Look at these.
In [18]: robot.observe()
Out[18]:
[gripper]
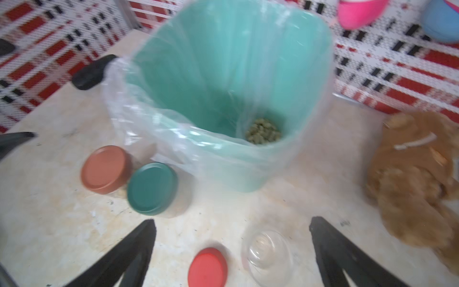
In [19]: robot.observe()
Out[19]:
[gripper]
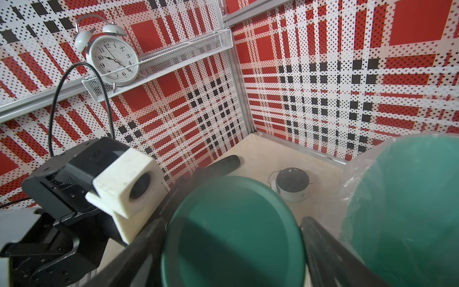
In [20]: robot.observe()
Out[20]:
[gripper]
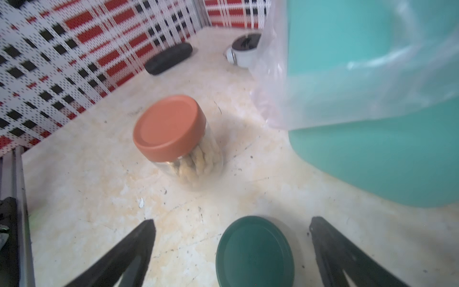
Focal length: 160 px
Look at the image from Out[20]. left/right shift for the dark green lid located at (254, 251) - 0.024 m to the right.
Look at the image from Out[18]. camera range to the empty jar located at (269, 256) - 0.313 m.
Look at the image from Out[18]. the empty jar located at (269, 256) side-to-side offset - 0.074 m to the right.
